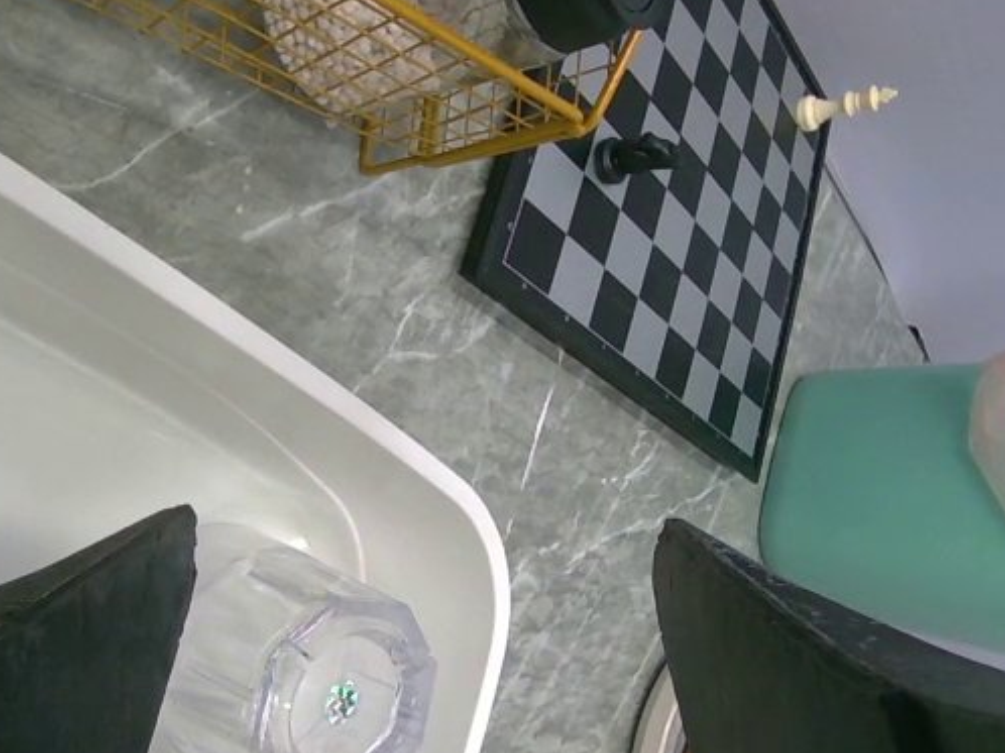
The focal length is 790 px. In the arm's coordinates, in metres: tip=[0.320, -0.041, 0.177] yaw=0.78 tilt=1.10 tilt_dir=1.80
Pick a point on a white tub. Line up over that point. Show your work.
White tub: at (27, 388)
Going straight down, the gripper lands at: (94, 478)
Offset right in the picture ≈ -0.021 m
Offset up in the picture ≈ 0.029 m
Picture right, in the arm's axes = (cos(yaw), sin(yaw)) = (cos(0.78), sin(0.78)) = (0.711, 0.703)
Picture up, in the arm's axes = (-sin(yaw), cos(yaw)) = (-0.703, 0.711)
Move = offset right × picture right + offset up × picture up = -0.021 × (0.711, 0.703) + 0.029 × (-0.703, 0.711) = (-0.035, 0.006) m
New position = tip + move = (0.320, -0.041) + (-0.035, 0.006) = (0.285, -0.035) m
Length of the move = √((-0.035)² + 0.006²) = 0.036 m
Lined up already (within 0.02 m)? 0.036 ≥ 0.02, so no
